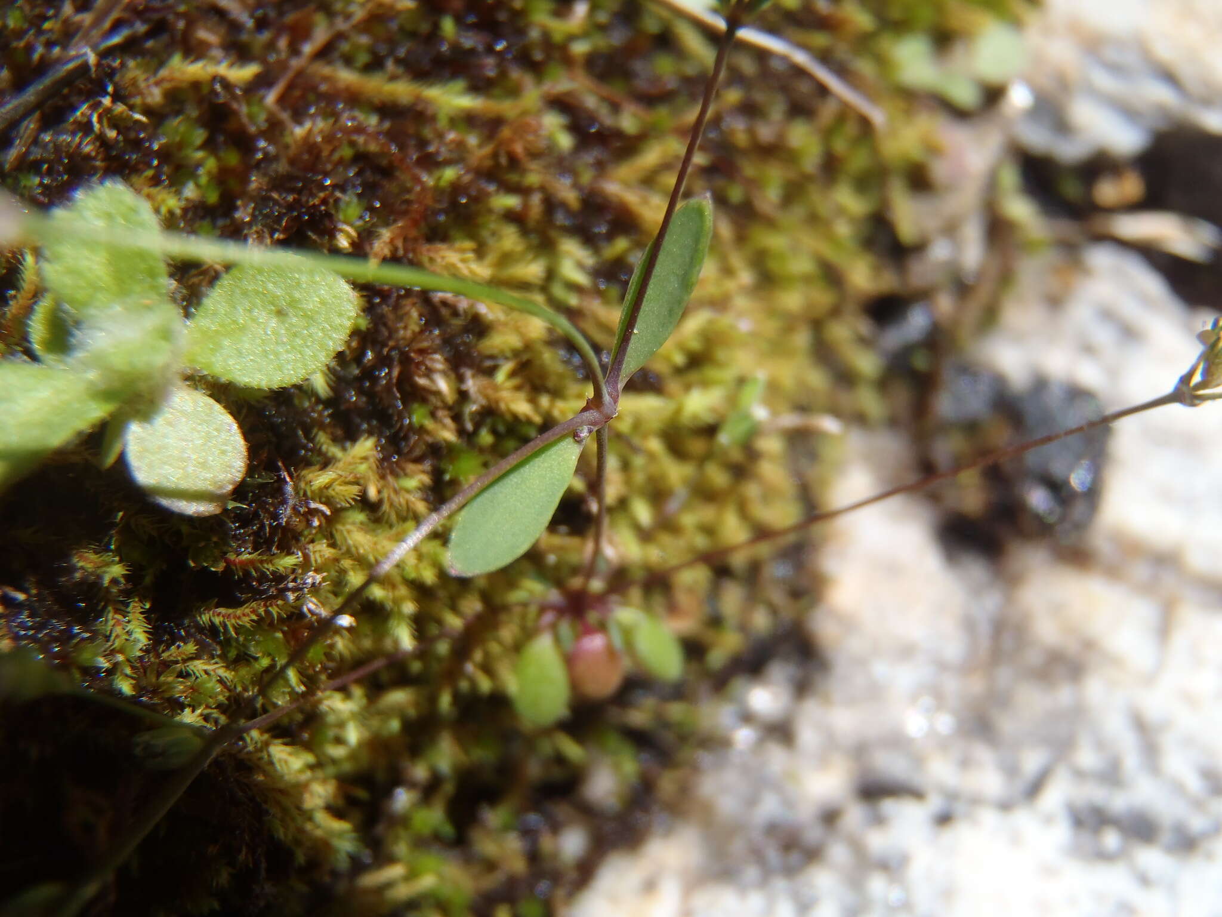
Question: I'd like the real length of the pair of opposite leaf seen at column 555, row 462, please.
1: 4 centimetres
2: 1 centimetre
3: 2 centimetres
Answer: 3

Question: What is the length of the small green leaflet seen at column 665, row 285 at its widest or tallest, whichever is longer?
Answer: 1 centimetre.

